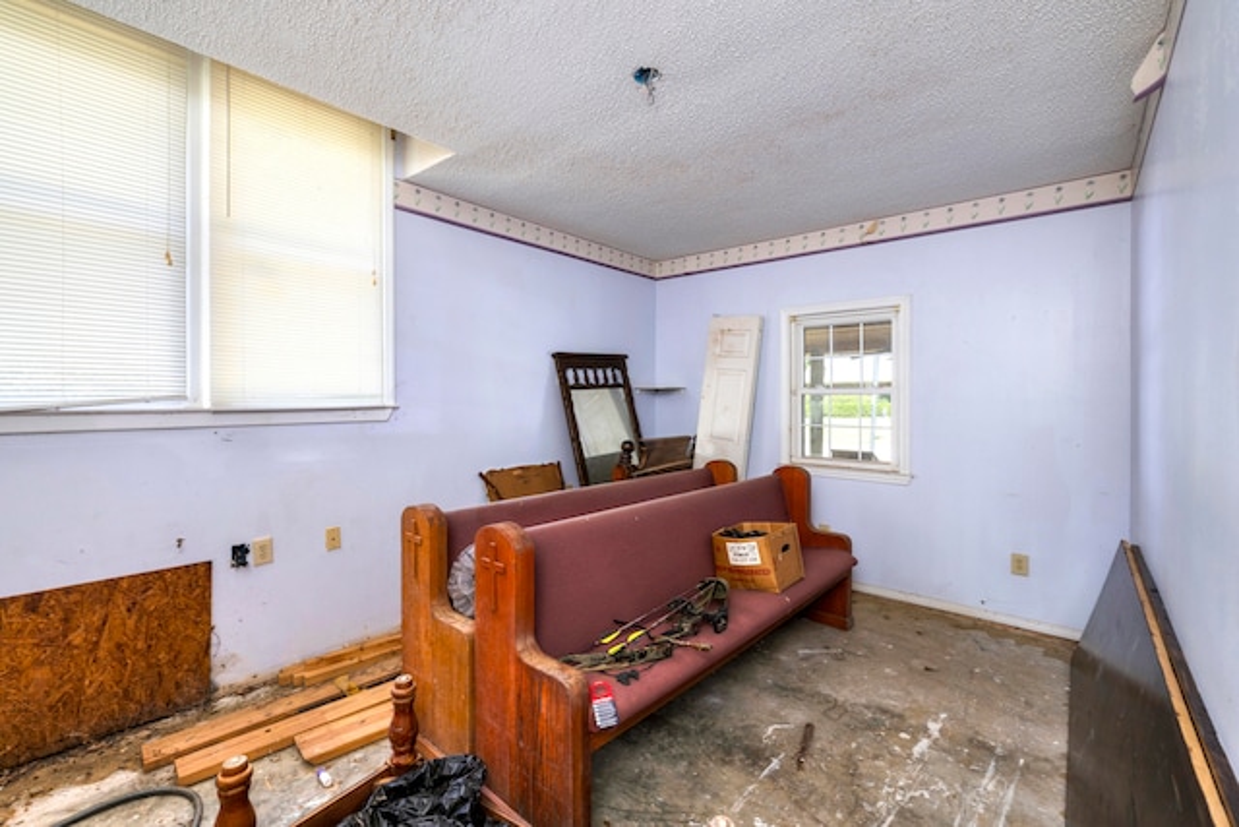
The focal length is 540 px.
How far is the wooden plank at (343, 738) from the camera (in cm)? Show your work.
Edges: (298, 753), (392, 714)
Real size: about 38.4 cm
Size in the image = sqrt((392 - 298)^2 + (753 - 714)^2) = 102 px
Depth = focal length * real size / size in the image = 540 * 38.4 / 102 = 203.3 cm
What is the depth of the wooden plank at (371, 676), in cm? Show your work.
Edges: (334, 686), (401, 658)
Real size: about 34.3 cm
Size in the image = sqrt((401 - 334)^2 + (686 - 658)^2) = 73 px
Depth = focal length * real size / size in the image = 540 * 34.3 / 73 = 253.7 cm
